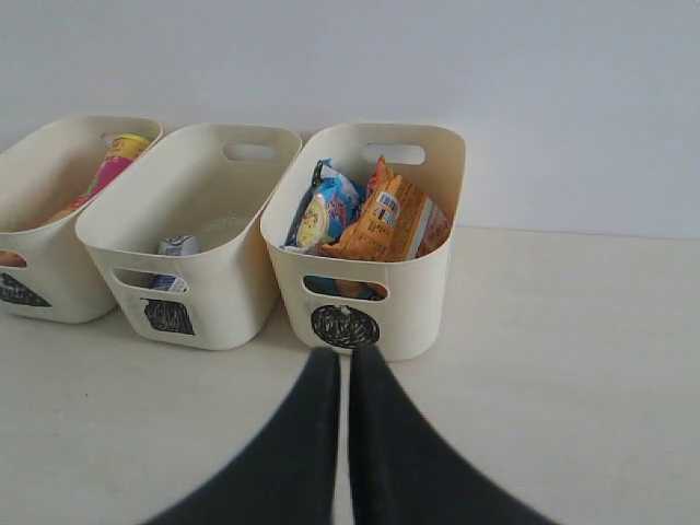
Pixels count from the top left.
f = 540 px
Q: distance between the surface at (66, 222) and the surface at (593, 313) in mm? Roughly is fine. roughly 538 mm
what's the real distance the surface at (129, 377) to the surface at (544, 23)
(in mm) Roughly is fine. roughly 537 mm
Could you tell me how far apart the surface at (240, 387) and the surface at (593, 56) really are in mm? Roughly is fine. roughly 472 mm
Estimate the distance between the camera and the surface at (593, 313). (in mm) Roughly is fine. roughly 564 mm
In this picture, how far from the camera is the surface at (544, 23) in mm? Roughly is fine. roughly 518 mm
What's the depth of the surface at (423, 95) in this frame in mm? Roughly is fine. roughly 593 mm
